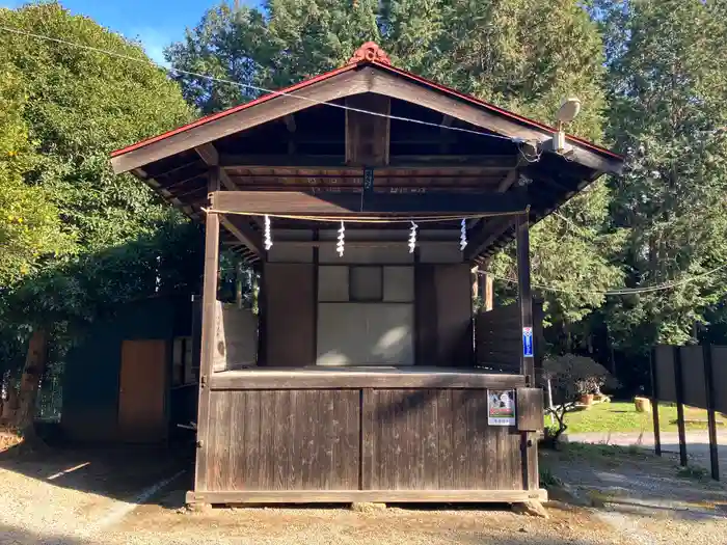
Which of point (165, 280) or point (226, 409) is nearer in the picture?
point (226, 409)

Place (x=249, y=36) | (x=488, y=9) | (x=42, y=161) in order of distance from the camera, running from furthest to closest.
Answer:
(x=249, y=36)
(x=488, y=9)
(x=42, y=161)

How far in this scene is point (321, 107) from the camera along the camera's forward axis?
6.86m

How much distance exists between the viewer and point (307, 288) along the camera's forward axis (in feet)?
34.4

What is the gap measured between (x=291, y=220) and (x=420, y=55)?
11.7 meters

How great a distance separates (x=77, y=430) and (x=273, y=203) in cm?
739

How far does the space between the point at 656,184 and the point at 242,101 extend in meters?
16.0

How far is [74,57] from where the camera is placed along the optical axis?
1052 centimetres

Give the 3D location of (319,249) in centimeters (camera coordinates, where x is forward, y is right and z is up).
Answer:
(1058, -76, 40)

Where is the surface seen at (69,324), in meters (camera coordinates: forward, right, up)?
(10.01, -4.82, -0.85)

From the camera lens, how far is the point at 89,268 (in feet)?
31.5

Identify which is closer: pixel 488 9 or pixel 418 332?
pixel 418 332

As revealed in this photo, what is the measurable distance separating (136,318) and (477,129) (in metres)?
7.80

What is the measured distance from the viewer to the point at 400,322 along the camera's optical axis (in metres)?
10.4

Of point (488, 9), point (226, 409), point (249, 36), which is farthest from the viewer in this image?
point (249, 36)

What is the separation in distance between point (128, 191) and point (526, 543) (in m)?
8.39

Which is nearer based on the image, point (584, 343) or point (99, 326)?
point (99, 326)

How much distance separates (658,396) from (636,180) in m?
14.5

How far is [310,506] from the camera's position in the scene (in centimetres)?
659

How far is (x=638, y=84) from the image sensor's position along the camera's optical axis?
80.6 ft

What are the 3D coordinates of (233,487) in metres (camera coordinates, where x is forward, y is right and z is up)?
(6.41, -1.37, -2.25)

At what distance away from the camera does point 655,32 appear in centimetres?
2403

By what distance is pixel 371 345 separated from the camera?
10.3m
